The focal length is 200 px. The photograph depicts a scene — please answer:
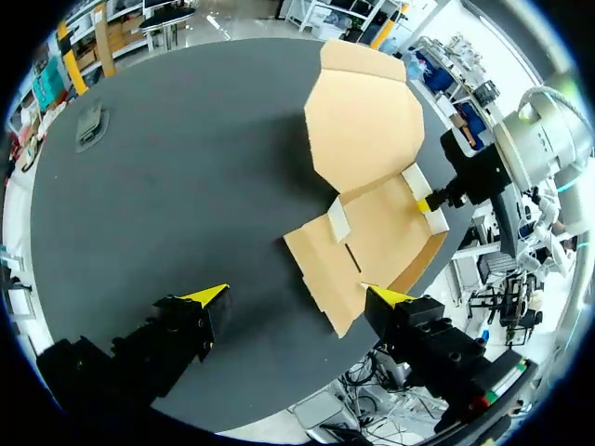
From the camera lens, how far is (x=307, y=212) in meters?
0.242

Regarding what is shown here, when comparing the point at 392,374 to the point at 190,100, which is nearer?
the point at 190,100

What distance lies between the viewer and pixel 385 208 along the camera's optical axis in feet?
0.931

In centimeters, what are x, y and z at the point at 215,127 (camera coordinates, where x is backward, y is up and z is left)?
(-23.5, 12.6, 11.7)

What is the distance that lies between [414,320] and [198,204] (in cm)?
22.2

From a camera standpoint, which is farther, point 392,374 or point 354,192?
point 392,374

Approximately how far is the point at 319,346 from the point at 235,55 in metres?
0.535

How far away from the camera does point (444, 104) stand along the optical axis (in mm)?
2487

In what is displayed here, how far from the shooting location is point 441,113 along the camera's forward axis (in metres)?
2.522

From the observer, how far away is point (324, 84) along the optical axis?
6.10 inches

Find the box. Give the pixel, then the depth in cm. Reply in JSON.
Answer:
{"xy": [362, 130], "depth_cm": 19.8}

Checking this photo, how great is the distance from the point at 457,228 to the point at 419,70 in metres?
3.707

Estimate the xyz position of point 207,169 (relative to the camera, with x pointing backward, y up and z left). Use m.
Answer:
(-0.217, 0.059, 0.112)

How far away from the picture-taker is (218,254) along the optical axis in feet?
0.644

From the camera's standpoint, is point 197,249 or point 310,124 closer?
point 310,124

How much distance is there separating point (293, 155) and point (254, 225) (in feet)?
0.364

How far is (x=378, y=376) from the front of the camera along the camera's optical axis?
0.784 metres

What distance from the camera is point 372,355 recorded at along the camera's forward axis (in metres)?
0.847
